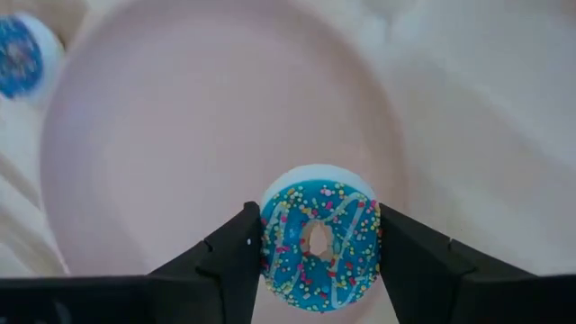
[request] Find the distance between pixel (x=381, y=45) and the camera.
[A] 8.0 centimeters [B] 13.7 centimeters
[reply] B
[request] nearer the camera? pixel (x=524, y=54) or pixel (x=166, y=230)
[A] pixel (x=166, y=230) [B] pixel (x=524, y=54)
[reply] B
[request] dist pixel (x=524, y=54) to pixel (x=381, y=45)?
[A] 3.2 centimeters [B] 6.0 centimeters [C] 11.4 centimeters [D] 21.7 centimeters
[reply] B
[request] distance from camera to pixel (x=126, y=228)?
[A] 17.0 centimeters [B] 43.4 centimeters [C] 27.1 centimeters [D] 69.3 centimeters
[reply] A
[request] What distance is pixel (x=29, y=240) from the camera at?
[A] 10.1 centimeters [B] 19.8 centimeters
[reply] B
